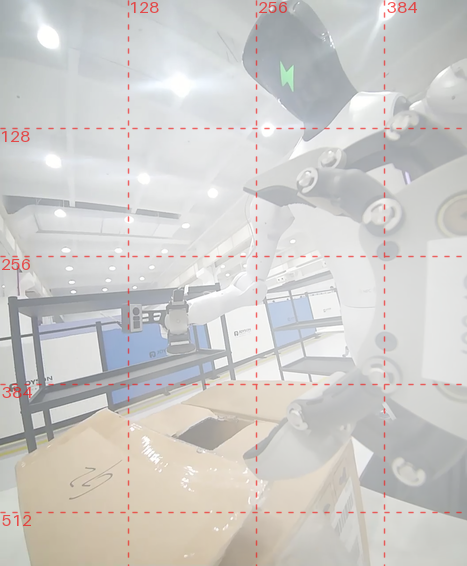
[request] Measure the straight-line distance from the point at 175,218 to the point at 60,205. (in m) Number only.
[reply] 2.46
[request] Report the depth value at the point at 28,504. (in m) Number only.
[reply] 0.15
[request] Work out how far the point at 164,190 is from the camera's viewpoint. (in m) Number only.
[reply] 4.83
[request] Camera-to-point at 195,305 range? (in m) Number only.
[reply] 0.65
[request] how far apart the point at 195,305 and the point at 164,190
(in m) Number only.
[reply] 5.09
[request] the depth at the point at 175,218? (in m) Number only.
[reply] 5.55
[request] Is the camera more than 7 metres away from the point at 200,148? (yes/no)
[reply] No
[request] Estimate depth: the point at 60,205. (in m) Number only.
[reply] 4.21
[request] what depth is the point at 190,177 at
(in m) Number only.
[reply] 4.79
